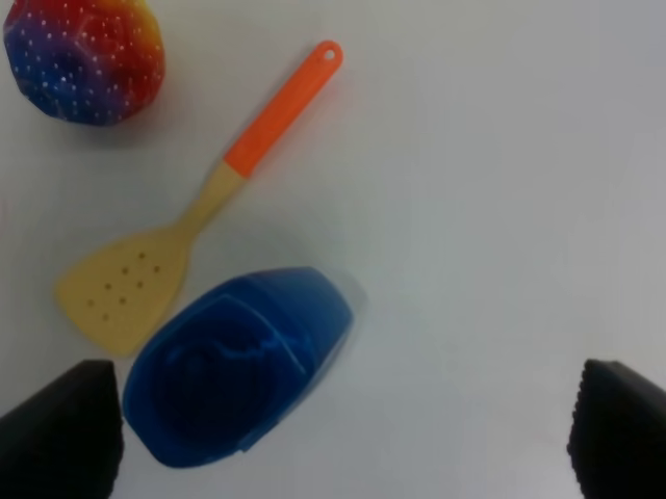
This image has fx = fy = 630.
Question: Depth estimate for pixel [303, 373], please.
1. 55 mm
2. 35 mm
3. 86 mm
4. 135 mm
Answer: 4

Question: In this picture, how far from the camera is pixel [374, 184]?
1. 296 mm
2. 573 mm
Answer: 1

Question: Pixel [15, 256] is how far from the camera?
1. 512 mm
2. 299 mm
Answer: 2

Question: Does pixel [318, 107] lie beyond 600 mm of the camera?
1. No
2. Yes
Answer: 1

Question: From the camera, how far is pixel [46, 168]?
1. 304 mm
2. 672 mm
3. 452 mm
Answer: 1

